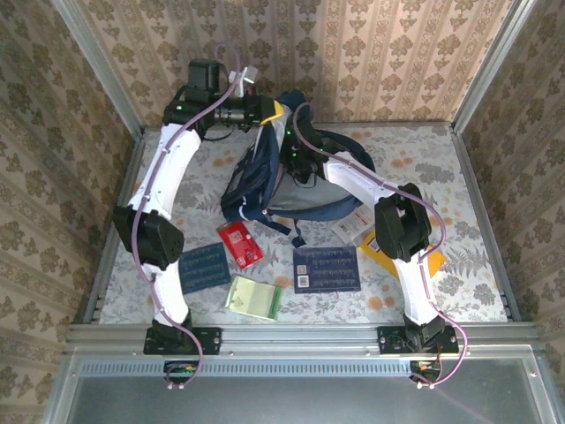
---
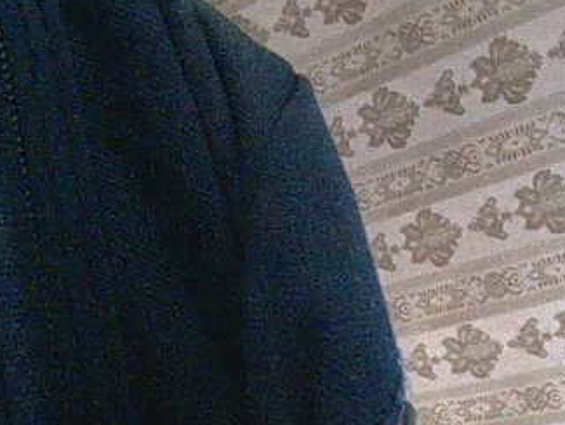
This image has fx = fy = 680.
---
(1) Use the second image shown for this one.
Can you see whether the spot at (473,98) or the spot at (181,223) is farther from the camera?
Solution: The spot at (473,98)
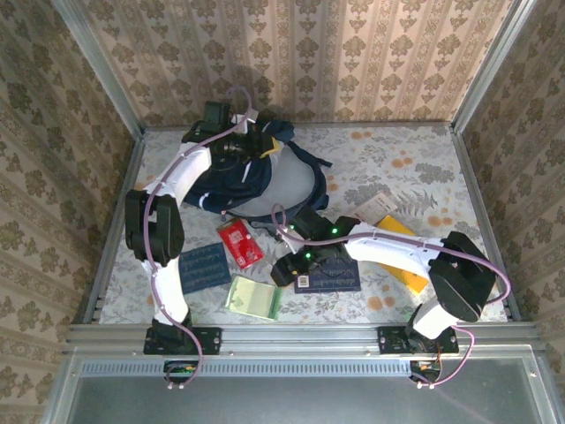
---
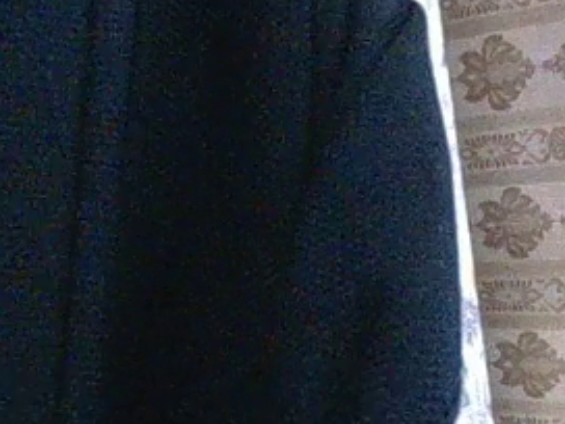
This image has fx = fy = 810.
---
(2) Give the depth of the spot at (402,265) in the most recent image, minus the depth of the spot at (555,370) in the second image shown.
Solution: -64.9 cm
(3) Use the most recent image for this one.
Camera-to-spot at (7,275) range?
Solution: Around 8.7 cm
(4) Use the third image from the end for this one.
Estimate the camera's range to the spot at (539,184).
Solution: Around 69.0 cm
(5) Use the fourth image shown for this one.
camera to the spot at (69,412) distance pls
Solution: Around 8.9 cm
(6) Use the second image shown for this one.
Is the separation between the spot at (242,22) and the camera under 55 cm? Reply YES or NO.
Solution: NO
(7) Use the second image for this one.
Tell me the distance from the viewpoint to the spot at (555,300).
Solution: Around 70.6 cm
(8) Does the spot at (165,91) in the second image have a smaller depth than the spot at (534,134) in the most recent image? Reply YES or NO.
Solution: YES
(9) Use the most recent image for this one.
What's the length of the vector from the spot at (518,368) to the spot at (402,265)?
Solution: Around 75.9 cm
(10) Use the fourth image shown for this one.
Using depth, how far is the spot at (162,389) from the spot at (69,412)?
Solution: Around 1.2 cm
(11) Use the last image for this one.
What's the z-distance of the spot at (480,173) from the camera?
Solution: Around 76.7 cm
